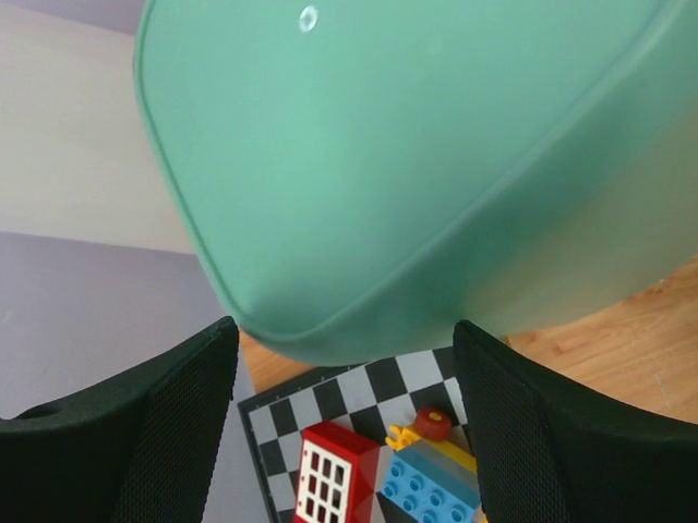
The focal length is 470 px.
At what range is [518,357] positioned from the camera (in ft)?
0.345

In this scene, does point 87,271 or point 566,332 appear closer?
point 566,332

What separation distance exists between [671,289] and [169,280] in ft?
1.741

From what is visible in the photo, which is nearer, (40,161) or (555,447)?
(555,447)

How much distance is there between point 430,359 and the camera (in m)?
0.385

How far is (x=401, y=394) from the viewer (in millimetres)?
403

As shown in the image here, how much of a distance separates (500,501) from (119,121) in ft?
1.149

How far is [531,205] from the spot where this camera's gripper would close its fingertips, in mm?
71

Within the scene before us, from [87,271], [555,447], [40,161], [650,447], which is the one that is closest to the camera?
[650,447]

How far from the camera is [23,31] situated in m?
0.313

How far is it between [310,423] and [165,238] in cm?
23.0

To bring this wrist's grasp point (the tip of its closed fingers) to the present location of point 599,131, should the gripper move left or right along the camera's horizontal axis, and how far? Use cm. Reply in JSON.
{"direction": "right", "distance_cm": 5.0}

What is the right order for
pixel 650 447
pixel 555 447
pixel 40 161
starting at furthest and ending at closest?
pixel 40 161 > pixel 555 447 > pixel 650 447

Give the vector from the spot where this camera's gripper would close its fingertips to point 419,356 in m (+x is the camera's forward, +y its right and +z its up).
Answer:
(0.242, 0.060, -0.059)

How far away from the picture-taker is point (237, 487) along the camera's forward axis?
52.7 centimetres

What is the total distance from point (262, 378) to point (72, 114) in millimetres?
341

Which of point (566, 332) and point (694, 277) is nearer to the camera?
point (694, 277)

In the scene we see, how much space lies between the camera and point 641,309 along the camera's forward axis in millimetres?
307

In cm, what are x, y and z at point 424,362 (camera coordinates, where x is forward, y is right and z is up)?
(38.8, 6.2, -8.3)

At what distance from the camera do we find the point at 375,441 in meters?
0.419

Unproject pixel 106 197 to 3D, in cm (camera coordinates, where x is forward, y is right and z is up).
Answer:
(35.8, -18.6, 4.9)

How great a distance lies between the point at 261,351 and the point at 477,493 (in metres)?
0.312

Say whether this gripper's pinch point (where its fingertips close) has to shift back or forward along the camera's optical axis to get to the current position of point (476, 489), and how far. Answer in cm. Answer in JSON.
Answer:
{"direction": "forward", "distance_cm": 15.9}

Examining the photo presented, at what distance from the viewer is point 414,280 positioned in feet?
0.358

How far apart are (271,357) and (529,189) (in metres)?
0.477

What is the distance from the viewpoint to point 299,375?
1.604 feet

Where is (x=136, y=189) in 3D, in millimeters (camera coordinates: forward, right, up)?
(367, -166, 57)
